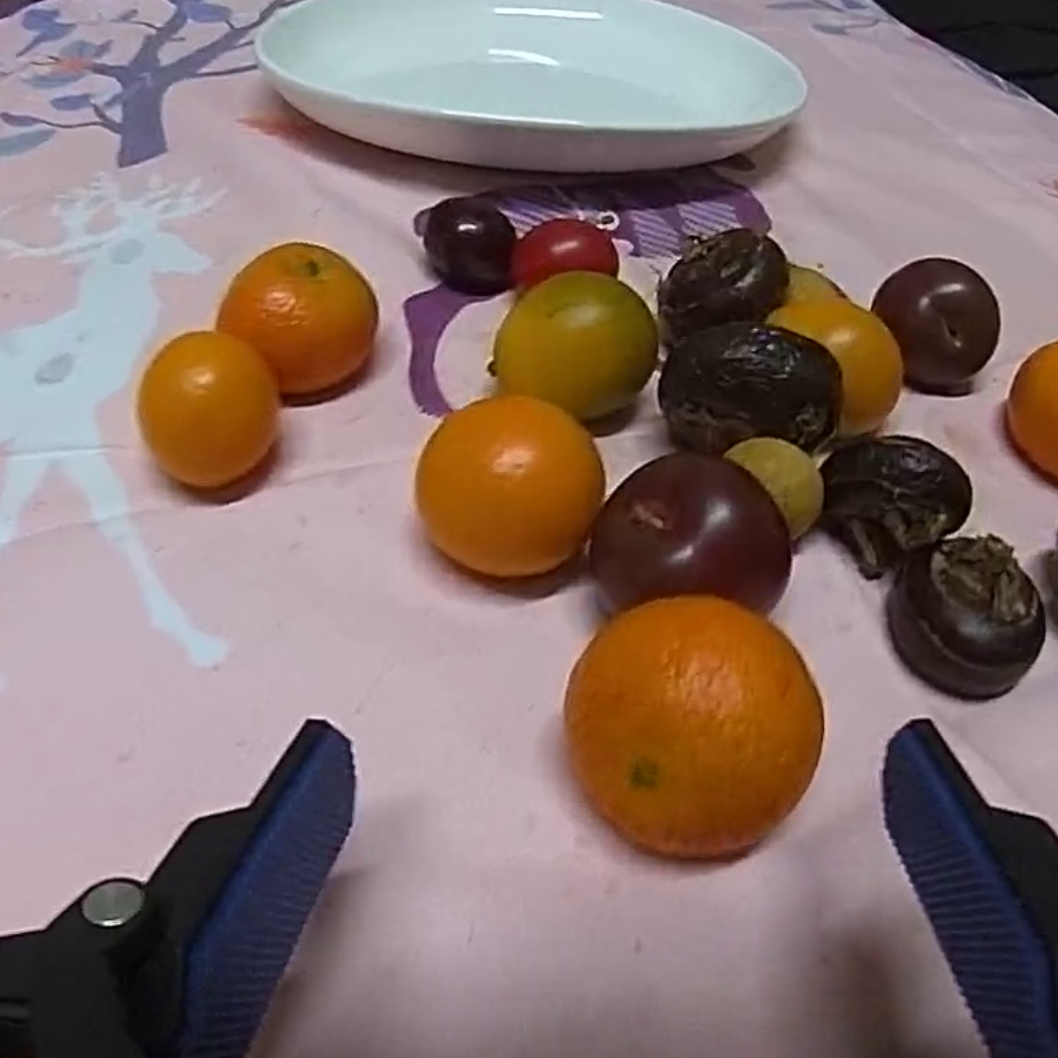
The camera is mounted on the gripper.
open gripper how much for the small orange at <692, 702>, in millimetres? 41 millimetres.
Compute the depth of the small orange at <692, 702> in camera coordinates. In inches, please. 4.8 inches.
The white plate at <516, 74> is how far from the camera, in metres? 0.370 metres.
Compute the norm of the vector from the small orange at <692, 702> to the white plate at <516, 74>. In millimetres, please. 352 millimetres.
